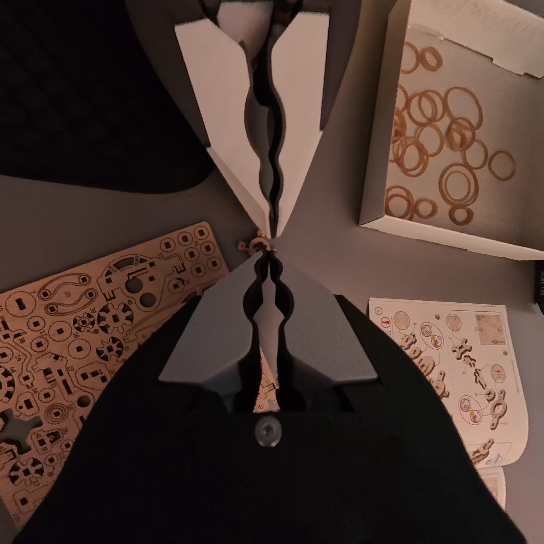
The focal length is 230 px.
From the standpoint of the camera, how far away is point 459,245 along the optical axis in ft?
0.650

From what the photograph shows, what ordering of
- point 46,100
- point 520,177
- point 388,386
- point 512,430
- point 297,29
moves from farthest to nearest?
point 520,177, point 512,430, point 46,100, point 297,29, point 388,386

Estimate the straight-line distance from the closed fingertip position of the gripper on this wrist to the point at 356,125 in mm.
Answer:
138

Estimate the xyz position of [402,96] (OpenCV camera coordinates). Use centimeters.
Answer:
(11.3, -15.3, 19.9)

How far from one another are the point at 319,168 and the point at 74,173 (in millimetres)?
170

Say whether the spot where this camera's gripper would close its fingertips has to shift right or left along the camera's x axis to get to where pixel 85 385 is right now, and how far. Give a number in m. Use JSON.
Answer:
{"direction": "left", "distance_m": 0.123}

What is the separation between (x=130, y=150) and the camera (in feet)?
0.479

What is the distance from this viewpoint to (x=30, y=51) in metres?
0.135

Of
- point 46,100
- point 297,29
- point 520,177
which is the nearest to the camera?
point 297,29

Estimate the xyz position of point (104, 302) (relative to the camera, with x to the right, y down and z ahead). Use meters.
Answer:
(-0.114, 0.021, 0.155)

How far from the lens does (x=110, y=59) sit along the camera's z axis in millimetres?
143

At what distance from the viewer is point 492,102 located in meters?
0.215

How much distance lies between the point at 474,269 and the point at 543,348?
111 millimetres

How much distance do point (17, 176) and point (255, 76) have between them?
0.164m

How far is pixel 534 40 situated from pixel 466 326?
0.830ft

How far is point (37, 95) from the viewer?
135 millimetres

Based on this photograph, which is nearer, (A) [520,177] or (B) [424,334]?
(B) [424,334]

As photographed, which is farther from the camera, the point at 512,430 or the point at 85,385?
the point at 512,430

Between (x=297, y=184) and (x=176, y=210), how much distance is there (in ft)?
0.298

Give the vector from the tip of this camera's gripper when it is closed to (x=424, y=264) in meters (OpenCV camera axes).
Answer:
(0.137, 0.007, 0.049)

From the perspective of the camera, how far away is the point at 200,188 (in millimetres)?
169

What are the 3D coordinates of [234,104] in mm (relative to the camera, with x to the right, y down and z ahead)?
(-17, -76, 103)

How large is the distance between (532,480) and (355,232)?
29.5 cm

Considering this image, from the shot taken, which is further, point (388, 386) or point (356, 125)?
point (356, 125)

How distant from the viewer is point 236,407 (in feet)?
0.555

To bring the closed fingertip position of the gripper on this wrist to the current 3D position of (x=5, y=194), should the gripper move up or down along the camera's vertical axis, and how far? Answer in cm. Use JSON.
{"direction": "up", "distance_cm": 3.7}

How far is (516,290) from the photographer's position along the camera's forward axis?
0.219m
